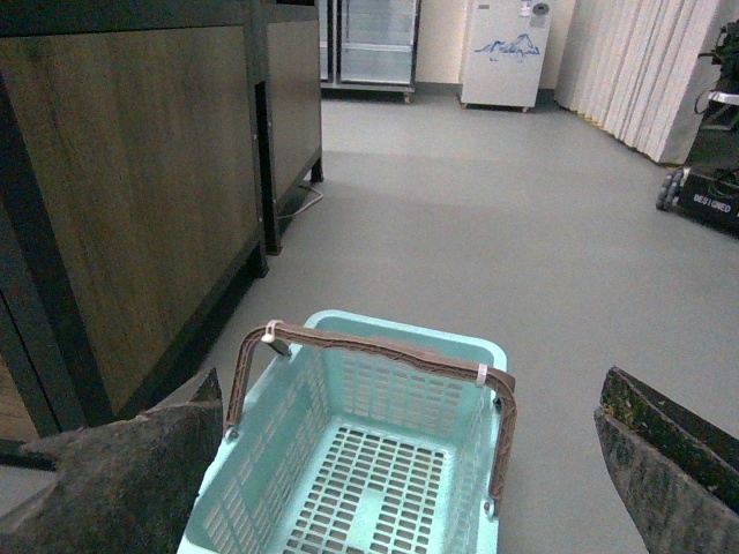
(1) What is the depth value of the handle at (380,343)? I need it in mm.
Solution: 441 millimetres
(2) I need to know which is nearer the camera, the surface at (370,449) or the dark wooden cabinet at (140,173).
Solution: the dark wooden cabinet at (140,173)
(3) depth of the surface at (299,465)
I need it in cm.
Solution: 64 centimetres
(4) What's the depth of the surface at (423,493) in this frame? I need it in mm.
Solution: 645 millimetres
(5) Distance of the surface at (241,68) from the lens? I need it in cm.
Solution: 91 centimetres
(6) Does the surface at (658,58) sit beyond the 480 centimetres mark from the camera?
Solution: nope
